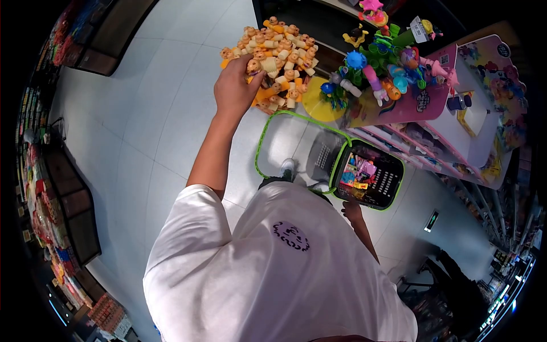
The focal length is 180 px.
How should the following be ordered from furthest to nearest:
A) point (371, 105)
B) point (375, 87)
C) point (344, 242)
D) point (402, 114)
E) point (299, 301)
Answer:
point (371, 105), point (402, 114), point (375, 87), point (344, 242), point (299, 301)

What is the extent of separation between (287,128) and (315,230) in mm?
1093

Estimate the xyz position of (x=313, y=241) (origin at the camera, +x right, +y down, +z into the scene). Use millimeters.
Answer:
(55, 129, 289)

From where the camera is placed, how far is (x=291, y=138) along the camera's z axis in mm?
1335

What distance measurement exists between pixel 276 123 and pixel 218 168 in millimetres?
1033

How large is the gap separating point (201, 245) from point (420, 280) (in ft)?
8.620

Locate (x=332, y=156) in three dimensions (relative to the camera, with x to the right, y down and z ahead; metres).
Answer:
(0.397, -0.094, 1.346)

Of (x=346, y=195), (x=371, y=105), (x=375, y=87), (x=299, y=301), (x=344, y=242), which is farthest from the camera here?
(x=346, y=195)

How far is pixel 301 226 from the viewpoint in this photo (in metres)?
0.321

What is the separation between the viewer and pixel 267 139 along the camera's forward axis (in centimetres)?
132.7

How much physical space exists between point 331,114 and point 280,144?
456 millimetres

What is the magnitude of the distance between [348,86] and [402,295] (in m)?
2.536

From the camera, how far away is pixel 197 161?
0.343 m

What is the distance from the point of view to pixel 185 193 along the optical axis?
31.6 cm

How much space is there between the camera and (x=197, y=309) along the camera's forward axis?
123 millimetres

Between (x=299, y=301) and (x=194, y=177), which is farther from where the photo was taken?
(x=194, y=177)

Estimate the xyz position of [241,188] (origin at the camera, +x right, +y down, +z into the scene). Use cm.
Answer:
(-31.8, 15.8, 135.8)

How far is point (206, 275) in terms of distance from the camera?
16.1cm

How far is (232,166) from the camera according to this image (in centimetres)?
137.8

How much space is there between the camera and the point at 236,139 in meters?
1.383

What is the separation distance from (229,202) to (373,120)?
1189 millimetres

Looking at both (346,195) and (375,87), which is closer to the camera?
(375,87)

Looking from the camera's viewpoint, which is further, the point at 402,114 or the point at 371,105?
the point at 371,105
